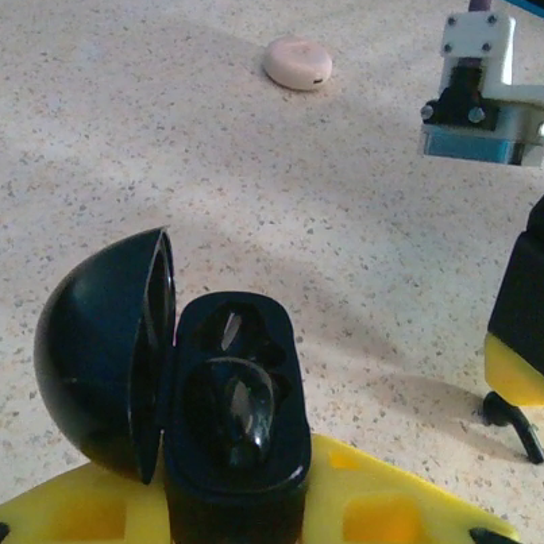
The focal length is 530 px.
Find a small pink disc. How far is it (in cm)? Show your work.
Position in the image: (297, 62)
Endpoints: (262, 57), (332, 71)
Size in pixels = sqrt((332 - 262)^2 + (71 - 57)^2) = 71 px
Actual size ≈ 5.1 cm
Depth = focal length * actual size / size in pixels = 530 * 5.1 / 71 = 38.1 cm
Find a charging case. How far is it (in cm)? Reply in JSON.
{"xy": [236, 440], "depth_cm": 6.4}
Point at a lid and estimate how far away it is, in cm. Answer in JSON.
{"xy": [101, 359], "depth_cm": 6.3}
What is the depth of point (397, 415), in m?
0.22
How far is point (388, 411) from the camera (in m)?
0.22
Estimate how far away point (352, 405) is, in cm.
21.8
